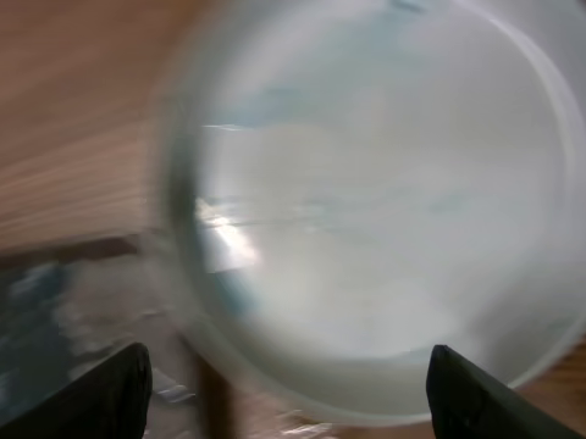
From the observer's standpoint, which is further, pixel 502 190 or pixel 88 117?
pixel 88 117

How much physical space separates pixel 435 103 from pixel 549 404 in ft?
0.39

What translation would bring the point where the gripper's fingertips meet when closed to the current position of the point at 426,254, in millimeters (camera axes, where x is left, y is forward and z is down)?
(-54, 62, -21)

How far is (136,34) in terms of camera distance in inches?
9.29

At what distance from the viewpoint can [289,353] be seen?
18.0cm

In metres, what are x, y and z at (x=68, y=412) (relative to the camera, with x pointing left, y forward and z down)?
(0.035, 0.062, 0.031)

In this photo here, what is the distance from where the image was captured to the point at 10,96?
0.945 feet

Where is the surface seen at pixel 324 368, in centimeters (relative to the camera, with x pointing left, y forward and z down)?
(-1.3, 17.2, 6.5)

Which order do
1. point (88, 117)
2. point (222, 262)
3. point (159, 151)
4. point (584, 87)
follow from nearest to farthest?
point (584, 87) < point (222, 262) < point (159, 151) < point (88, 117)

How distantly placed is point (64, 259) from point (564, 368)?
27.5 centimetres

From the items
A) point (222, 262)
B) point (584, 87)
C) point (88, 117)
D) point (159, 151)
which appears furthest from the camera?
point (88, 117)

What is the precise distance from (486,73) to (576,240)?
66mm

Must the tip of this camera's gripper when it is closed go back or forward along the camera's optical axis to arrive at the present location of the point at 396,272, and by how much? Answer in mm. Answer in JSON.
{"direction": "forward", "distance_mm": 67}

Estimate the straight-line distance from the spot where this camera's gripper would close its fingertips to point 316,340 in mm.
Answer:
84

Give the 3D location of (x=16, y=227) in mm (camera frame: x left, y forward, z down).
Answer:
(200, 282, 6)

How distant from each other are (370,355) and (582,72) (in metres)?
0.13

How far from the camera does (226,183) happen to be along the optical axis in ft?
0.63

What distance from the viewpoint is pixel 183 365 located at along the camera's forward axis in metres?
0.21

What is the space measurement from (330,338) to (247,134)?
100 millimetres

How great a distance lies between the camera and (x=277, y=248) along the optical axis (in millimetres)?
184

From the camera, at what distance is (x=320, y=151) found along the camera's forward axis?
0.17 meters

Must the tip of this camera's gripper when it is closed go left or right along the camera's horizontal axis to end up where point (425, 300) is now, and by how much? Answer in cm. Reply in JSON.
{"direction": "right", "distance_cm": 5.3}

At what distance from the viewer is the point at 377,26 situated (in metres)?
0.16

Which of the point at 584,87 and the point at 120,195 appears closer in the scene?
the point at 584,87

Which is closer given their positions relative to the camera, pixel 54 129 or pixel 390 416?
pixel 390 416

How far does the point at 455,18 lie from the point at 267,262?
4.92 inches

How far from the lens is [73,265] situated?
0.831 ft
